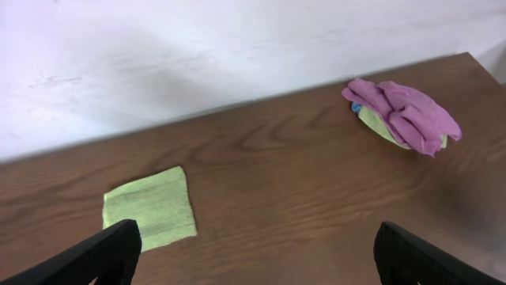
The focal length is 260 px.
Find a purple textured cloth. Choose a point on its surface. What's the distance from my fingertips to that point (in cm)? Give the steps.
Where the fingertips would meet: at (252, 233), depth: about 9.5 cm
Purple textured cloth: at (419, 121), depth: about 57.4 cm
Forward = object depth - fingertip depth = 57.4 - 9.5 = 47.9 cm
Right of the fingertips: about 37.2 cm
Down from the fingertips: about -8.2 cm
Total distance = sqrt(forward^2 + right^2 + down^2) = sqrt(47.9^2 + 37.2^2 + (-8.2)^2) = 61.2 cm
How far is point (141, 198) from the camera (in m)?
0.50
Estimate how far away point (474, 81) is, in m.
0.80
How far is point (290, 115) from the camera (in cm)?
66.6
